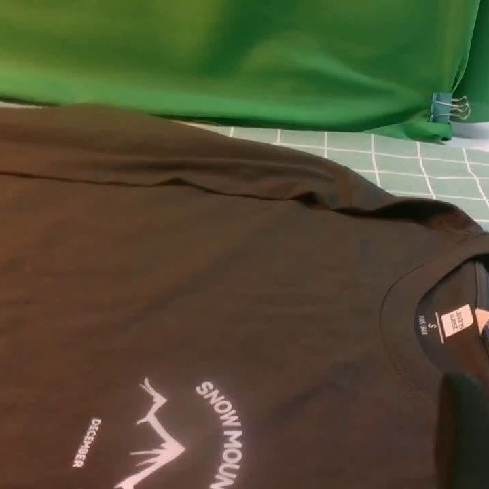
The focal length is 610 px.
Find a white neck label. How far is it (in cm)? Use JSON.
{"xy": [456, 321], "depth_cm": 42.4}
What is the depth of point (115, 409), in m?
0.326
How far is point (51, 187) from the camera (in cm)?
50.5
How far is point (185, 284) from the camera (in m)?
0.426
